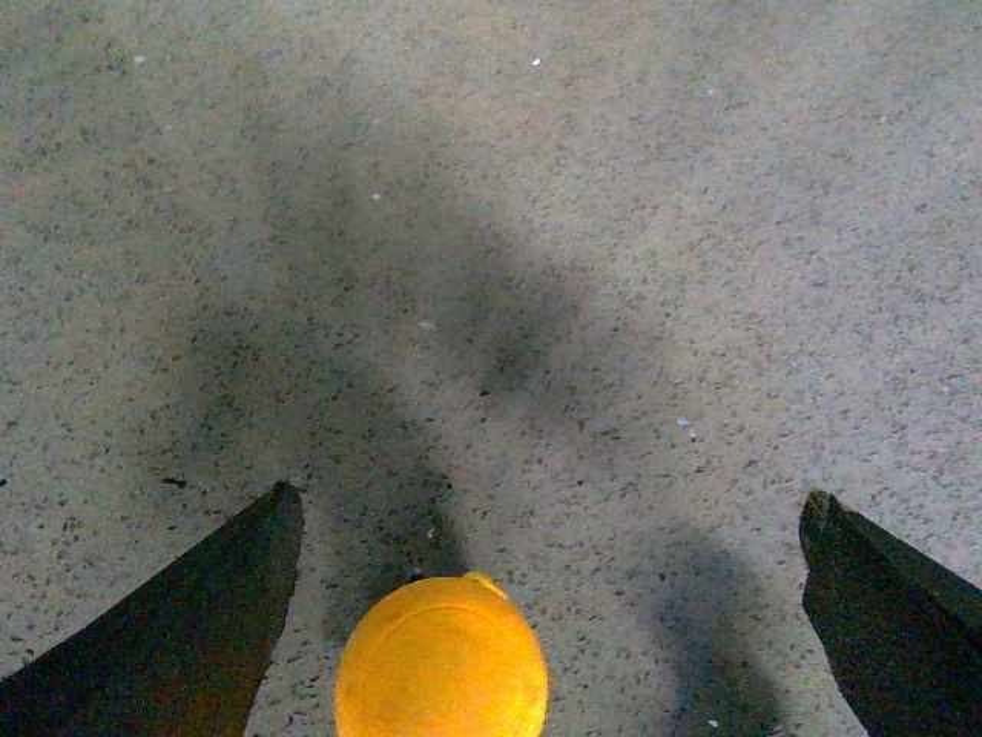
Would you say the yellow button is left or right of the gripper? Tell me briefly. Left.
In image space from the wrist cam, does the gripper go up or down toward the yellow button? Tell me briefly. Down, in its own frame.
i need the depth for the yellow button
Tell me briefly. Estimated at 10.0 centimetres.
